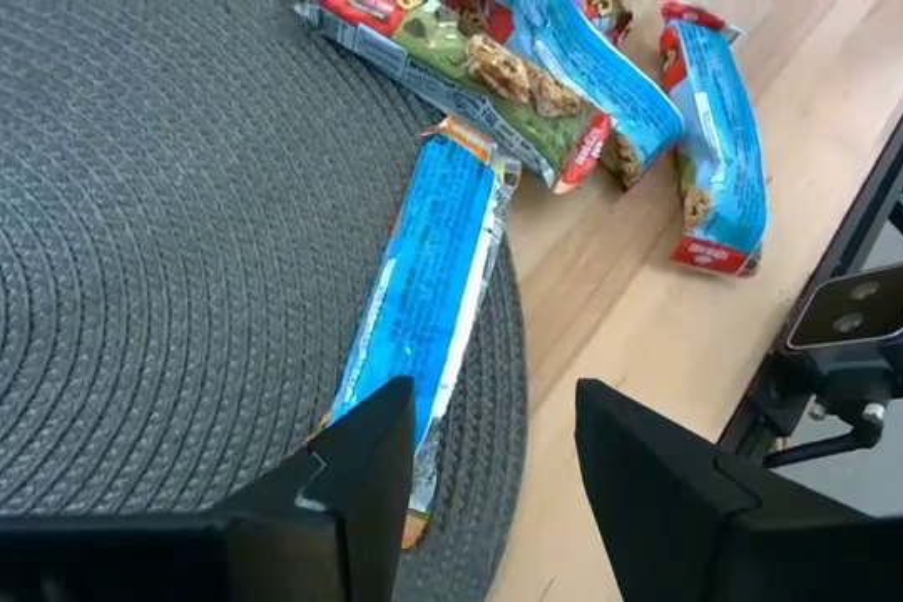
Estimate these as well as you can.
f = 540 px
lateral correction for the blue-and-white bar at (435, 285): left
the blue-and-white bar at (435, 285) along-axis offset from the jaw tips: 2.2 in
